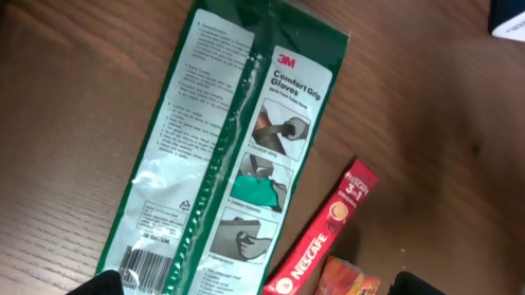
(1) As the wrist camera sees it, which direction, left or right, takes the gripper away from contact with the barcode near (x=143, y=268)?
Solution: Right
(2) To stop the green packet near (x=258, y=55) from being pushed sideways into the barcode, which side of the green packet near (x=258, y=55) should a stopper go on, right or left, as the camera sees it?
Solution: Left
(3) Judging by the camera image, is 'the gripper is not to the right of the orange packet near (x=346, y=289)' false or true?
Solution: True
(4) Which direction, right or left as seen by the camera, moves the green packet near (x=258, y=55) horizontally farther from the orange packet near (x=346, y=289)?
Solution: Left
